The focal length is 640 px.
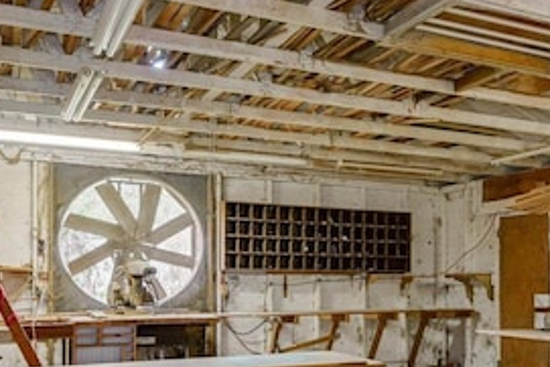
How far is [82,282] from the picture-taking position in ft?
23.5

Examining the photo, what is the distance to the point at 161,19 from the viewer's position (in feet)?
11.9

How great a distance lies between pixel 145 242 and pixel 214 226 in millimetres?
818

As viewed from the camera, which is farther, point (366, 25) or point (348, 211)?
point (348, 211)

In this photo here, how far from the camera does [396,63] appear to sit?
421cm

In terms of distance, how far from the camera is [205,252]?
7.65 m

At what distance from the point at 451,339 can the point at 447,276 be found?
87cm

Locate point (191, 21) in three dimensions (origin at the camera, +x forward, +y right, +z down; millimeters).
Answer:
(3747, -441, -870)

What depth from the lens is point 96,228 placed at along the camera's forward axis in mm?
7251

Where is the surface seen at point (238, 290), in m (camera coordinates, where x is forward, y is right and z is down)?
(7.74, -0.43, 1.33)

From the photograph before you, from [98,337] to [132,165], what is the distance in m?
2.08

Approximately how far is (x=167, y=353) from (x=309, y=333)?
1948mm

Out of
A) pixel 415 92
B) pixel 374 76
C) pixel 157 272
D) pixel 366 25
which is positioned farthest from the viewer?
pixel 157 272

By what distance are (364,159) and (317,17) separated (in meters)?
3.93

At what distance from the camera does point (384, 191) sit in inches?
341

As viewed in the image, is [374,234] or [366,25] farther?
[374,234]

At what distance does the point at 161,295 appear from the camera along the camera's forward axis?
23.9 ft

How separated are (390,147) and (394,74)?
7.11 ft

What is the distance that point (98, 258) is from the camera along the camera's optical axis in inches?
284

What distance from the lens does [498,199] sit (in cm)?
774

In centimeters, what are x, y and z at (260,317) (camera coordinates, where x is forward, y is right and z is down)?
(746, -15, 160)

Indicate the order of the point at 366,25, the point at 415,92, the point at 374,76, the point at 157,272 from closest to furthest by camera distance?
the point at 366,25
the point at 374,76
the point at 415,92
the point at 157,272
